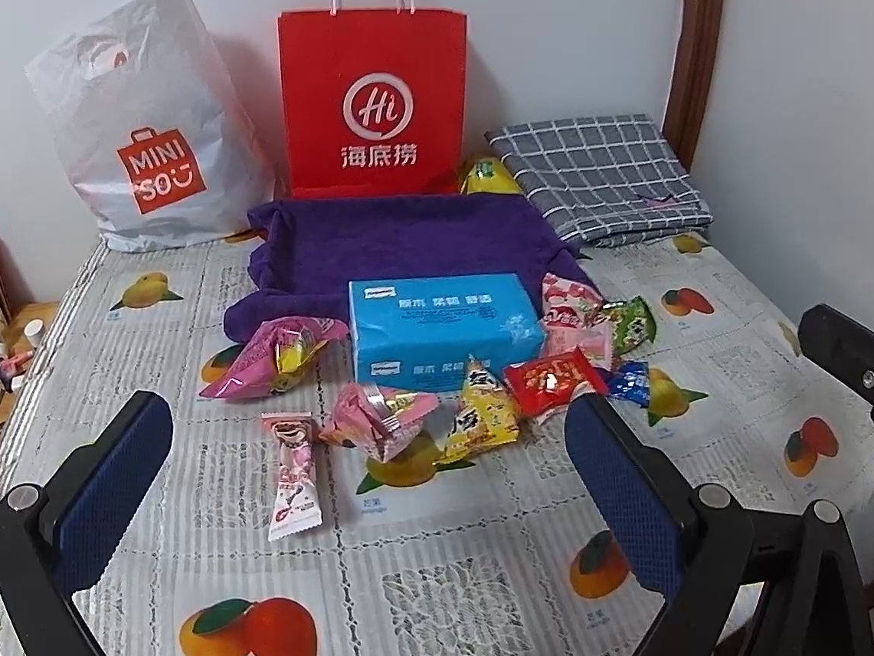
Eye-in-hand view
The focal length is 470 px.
- Give an estimate of the overall length of the blue tissue pack.
a) 15.3 centimeters
b) 7.5 centimeters
c) 31.2 centimeters
- a) 15.3 centimeters
- Any idea how wide the blue tissue pack is?
a) 9.9 centimeters
b) 2.2 centimeters
c) 4.7 centimeters
- a) 9.9 centimeters
- Does the white MINISO bag seen at (x=154, y=138) or the blue tissue pack sit farther from the camera?
a) the blue tissue pack
b) the white MINISO bag
- b) the white MINISO bag
- depth from camera for the purple cloth tray seen at (x=324, y=245)
a) 80.0 centimeters
b) 56.7 centimeters
- b) 56.7 centimeters
